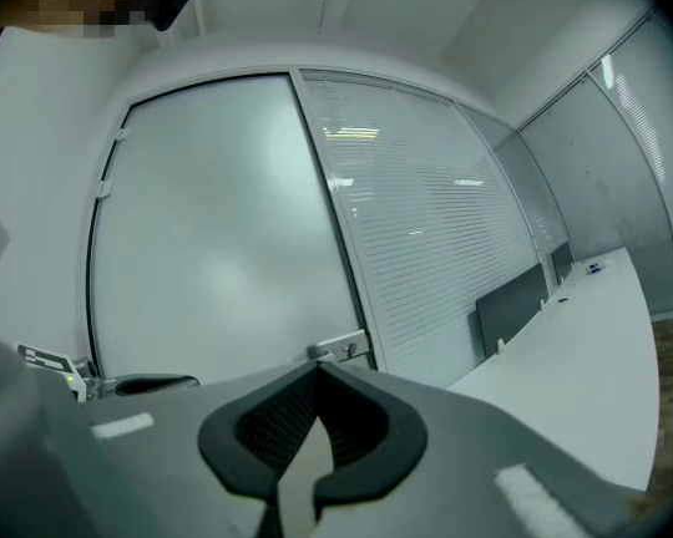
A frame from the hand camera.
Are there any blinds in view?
Yes, behind the glass.

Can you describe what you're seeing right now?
A black-edged gripper is in front of a closed frosted glass door, with glass panels, blinds and a long white desk to the right.

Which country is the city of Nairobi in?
Nairobi is in Kenya.

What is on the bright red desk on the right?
The desk is white, not red; it has dark divider panels and a small blue and white item on it.

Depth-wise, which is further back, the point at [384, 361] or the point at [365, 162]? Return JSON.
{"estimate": "point at [365, 162]"}

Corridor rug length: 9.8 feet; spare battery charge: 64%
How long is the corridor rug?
The corridor rug is 9.8 feet long.

